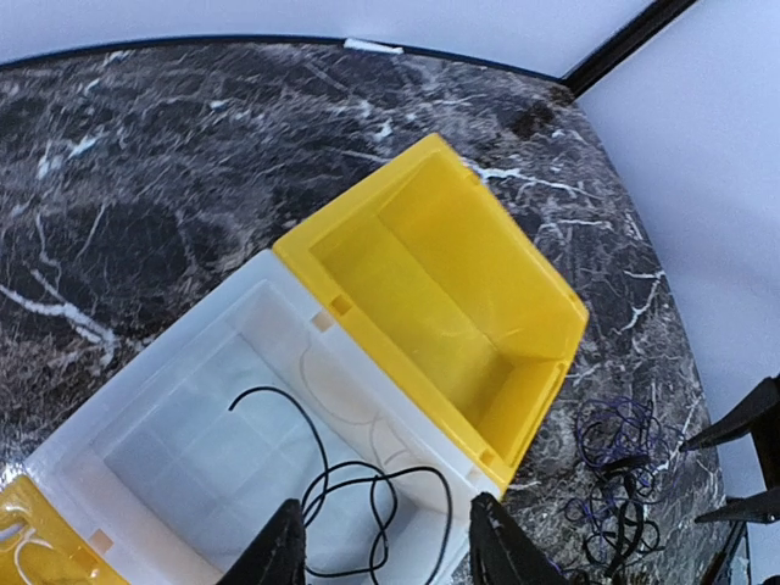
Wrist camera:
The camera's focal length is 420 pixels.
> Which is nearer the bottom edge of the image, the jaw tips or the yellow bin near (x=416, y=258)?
The jaw tips
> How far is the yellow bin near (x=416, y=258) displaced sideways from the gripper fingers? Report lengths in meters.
Right 0.021m
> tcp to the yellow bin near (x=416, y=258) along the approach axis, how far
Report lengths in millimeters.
201mm
